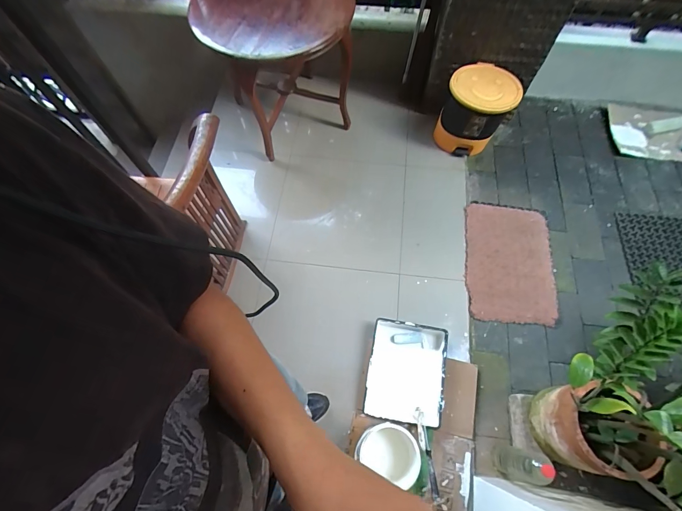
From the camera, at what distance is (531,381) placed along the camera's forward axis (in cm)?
134.3

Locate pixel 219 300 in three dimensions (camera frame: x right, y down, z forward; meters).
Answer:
(-0.128, 0.047, 0.360)

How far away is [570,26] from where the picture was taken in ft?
5.59

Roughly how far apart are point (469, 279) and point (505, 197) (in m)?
0.48

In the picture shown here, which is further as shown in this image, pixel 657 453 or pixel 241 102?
pixel 241 102

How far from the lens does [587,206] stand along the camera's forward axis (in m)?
1.67

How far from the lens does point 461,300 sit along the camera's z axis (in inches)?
56.63

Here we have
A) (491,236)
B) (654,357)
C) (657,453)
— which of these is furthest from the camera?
(491,236)

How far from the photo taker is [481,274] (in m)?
1.49

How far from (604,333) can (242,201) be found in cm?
158.9

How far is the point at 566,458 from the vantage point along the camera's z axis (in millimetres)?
1036

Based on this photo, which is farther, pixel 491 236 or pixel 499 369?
pixel 491 236

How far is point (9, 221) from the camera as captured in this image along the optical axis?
17.4 centimetres

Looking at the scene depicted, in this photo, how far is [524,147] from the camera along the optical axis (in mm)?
1838

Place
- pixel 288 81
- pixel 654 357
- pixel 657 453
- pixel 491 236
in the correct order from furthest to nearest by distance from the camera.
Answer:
pixel 288 81 → pixel 491 236 → pixel 657 453 → pixel 654 357

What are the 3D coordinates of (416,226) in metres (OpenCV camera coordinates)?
(0.355, -0.134, 1.605)

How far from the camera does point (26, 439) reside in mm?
159

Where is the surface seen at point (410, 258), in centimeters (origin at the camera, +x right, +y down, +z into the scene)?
(30.5, 1.5, 151.8)

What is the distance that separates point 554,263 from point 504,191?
1.335ft

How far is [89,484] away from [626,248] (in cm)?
200.5

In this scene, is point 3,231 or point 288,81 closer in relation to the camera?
point 3,231

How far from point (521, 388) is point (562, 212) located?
870mm

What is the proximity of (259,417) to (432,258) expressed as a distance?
1333 mm
